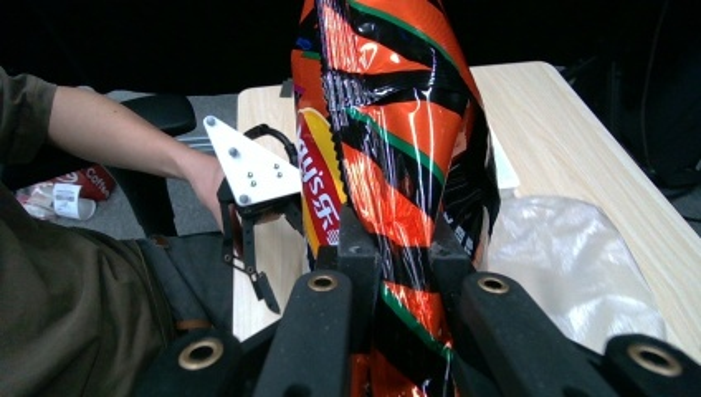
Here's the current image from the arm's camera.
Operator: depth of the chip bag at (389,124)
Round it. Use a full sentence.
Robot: The camera sees the chip bag at (389,124) at a depth of 9 centimetres.
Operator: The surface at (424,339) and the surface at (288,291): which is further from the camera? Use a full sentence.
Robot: As for the surface at (424,339) and the surface at (288,291), the farther away is the surface at (288,291).
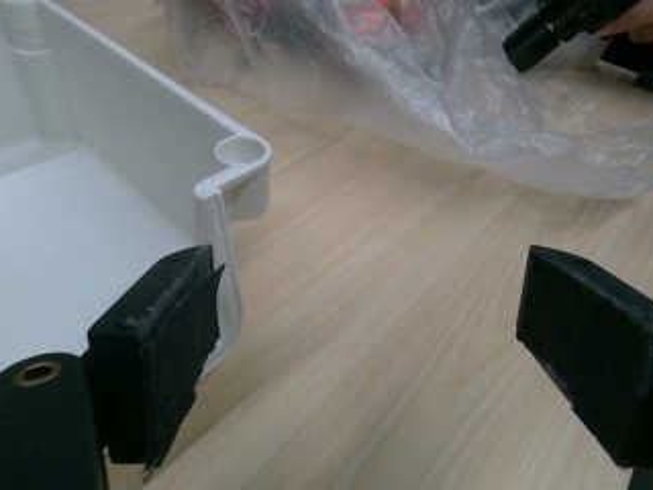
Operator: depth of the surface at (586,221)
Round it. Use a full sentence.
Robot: The camera sees the surface at (586,221) at a depth of 27 centimetres.
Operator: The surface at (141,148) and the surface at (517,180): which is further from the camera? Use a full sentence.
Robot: As for the surface at (141,148) and the surface at (517,180), the farther away is the surface at (517,180).
